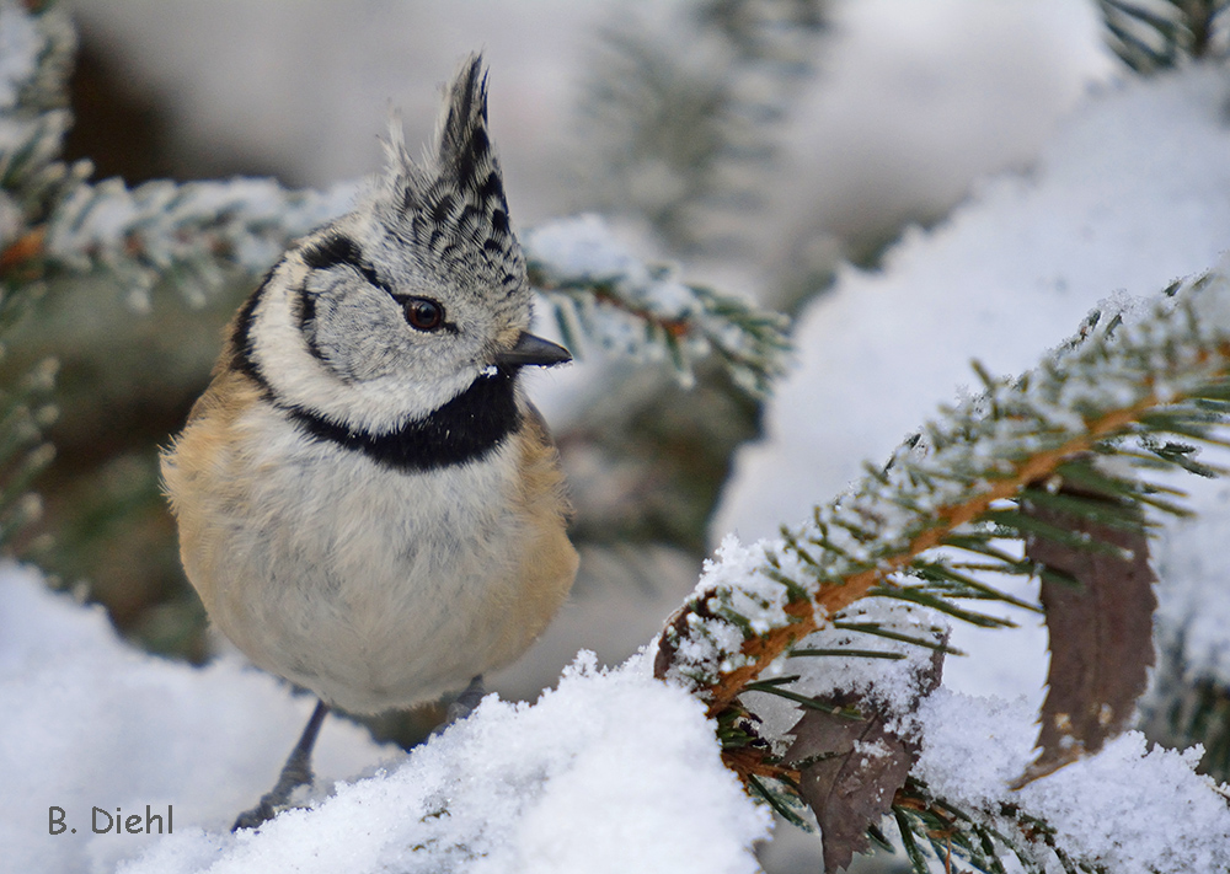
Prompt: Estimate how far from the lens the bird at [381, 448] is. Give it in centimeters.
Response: Approximately 18.6 centimeters

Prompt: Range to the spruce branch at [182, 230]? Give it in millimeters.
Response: Approximately 187 millimeters

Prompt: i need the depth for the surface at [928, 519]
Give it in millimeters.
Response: Approximately 107 millimeters

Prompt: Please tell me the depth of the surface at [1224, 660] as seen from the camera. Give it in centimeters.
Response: Approximately 16.2 centimeters

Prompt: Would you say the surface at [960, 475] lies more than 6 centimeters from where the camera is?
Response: Yes

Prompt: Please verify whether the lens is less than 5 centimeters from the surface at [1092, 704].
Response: No

